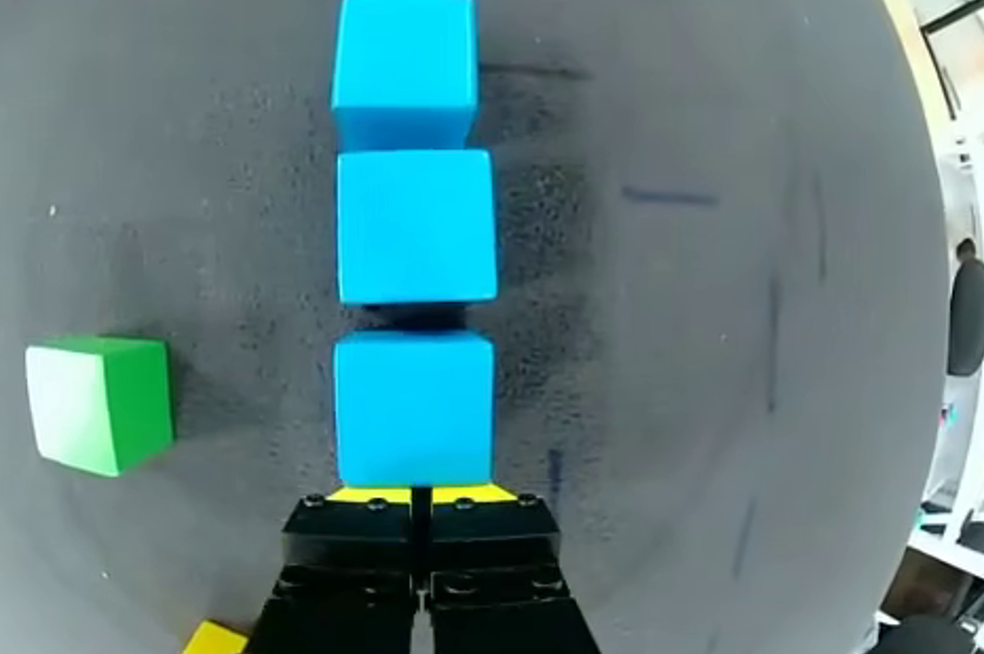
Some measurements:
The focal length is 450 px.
Tell me the width of the small light-blue cube @ 412,209 in the real world.
Answer: approx. 2.9 cm
i wonder if the blue cube @ 412,393 is wider than 5 cm
Answer: no
Looking at this photo, what's the depth of the green cube @ 98,393?
Answer: approx. 7.7 cm
